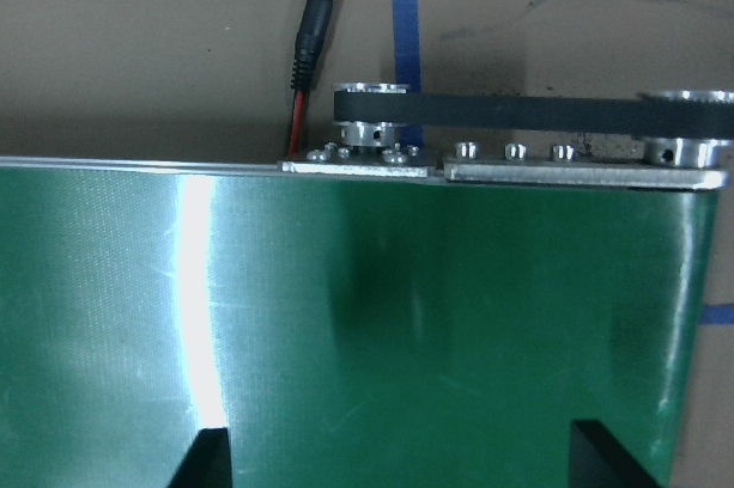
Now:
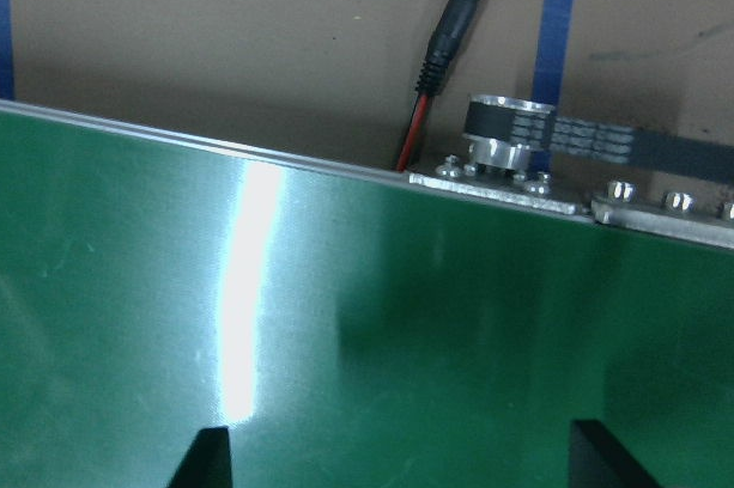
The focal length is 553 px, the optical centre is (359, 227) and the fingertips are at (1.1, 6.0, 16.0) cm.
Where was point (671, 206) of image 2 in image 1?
[509, 156]
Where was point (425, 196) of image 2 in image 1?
[298, 181]
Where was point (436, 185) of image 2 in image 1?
[306, 170]
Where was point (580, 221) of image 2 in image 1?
[433, 182]
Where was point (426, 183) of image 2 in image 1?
[298, 169]
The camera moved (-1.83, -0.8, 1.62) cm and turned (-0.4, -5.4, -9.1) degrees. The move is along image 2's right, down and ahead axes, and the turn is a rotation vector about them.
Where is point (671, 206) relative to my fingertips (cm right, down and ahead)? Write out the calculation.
Match in image 1: (509, 156)
Lens distortion: small
Without the rotation = (509, 156) rotated by (0.4, 5.4, 9.1) degrees = (577, 179)
Parallax in x = 577 - 671 = -94 px
Pixels from centre = 577 - 359 = 218 px
Depth = (focal length * move right - pixels from centre * move ahead) / parallax = (553 * (-1.83) - 218 * 1.62) / (-94) = (-1011.99 - 353.16) / (-94) = -1365.15 / (-94) = 14.5 cm
Right of the camera = (x - centre x) * depth / focal length = (671 - 359) * 14.5 / 553 = 8.2 cm
Down from the camera = (y - centre y) * depth / focal length = (206 - 227) * 14.5 / 553 = -0.6 cm
Offset = (right, down, depth) - fingertips = (8.2, -0.6, 14.5) - (1.1, 6.0, 16.0) = (7.1, -6.6, -1.5) cm
Would closing now pinch that exact spot? no
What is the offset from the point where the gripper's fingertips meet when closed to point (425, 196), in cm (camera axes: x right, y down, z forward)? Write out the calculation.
Match in image 1: (298, 181)
Lens distortion: small
Without the rotation = (298, 181) rotated by (0.4, 5.4, 9.1) degrees = (358, 172)
Parallax in x = 358 - 425 = -67 px
Pixels from centre = 358 - 359 = -1 px
Depth = (focal length * move right - pixels from centre * move ahead) / parallax = (553 * (-1.83) - (-1) * 1.62) / (-67) = (-1011.99 - (-1.62)) / (-67) = -1010.37 / (-67) = 15.1 cm
Right of the camera = (x - centre x) * depth / focal length = (425 - 359) * 15.1 / 553 = 1.8 cm
Down from the camera = (y - centre y) * depth / focal length = (196 - 227) * 15.1 / 553 = -0.8 cm
Offset = (right, down, depth) - fingertips = (1.8, -0.8, 15.1) - (1.1, 6.0, 16.0) = (0.7, -6.8, -0.9) cm
Would closing now pinch that exact spot? no
